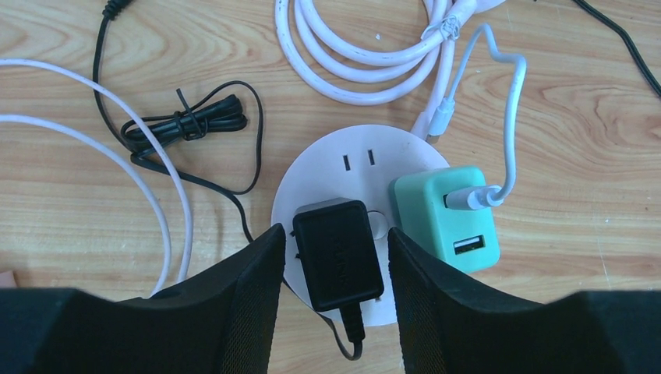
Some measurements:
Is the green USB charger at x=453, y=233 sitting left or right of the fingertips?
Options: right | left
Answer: right
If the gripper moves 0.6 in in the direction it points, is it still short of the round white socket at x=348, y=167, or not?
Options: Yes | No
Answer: Yes
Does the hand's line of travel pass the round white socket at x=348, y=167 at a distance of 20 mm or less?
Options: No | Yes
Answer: Yes
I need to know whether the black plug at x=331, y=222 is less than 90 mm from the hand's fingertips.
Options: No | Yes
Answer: Yes
